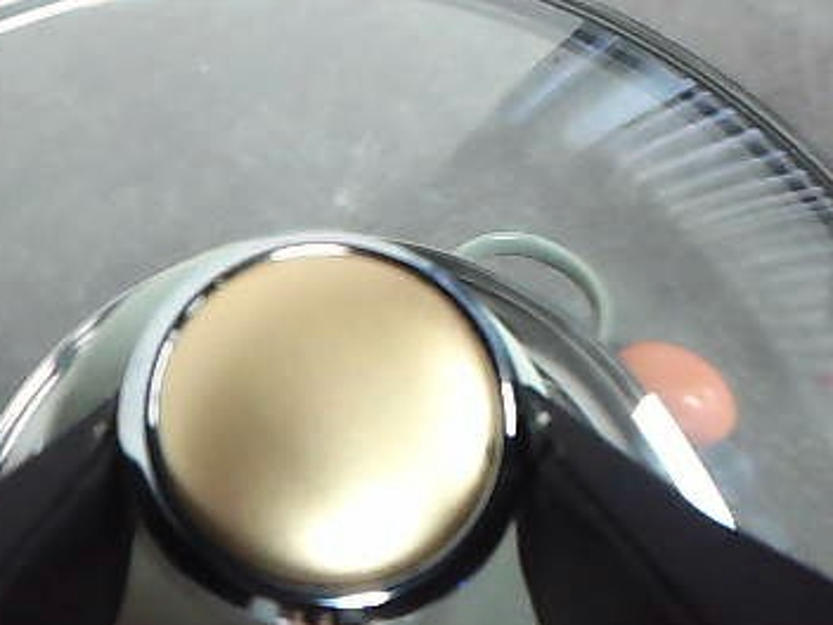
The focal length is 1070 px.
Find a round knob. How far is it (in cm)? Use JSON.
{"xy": [323, 389], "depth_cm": 11.2}
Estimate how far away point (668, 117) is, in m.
0.264
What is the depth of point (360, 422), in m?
0.110
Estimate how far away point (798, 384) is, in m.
0.533
